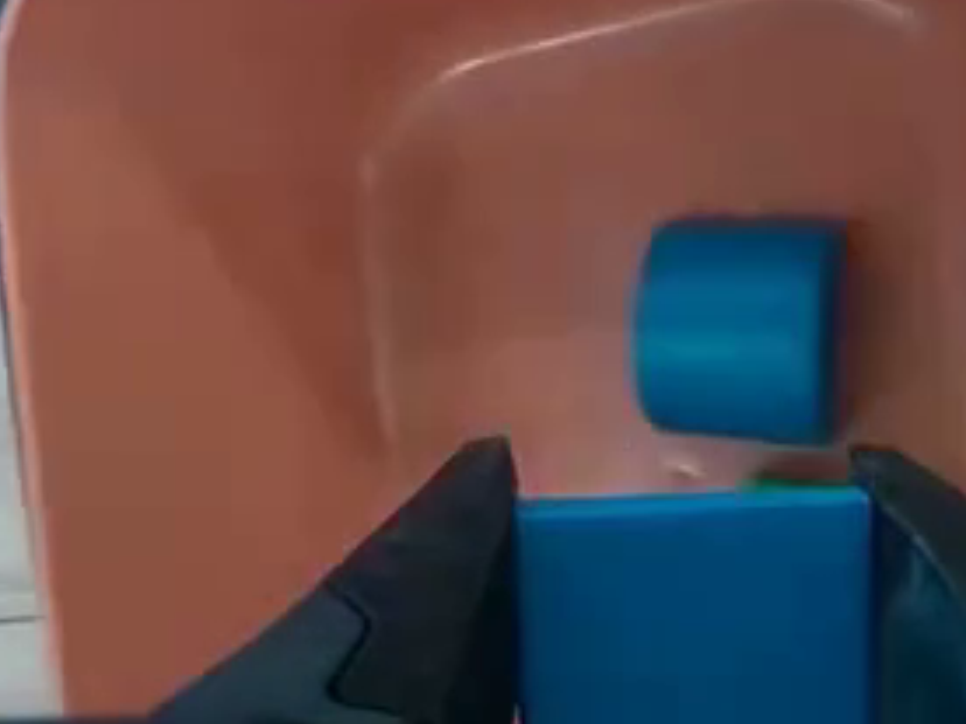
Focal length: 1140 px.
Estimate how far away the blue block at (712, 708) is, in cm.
9.0
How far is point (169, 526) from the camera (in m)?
0.18
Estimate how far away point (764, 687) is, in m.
0.09
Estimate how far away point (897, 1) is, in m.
0.19
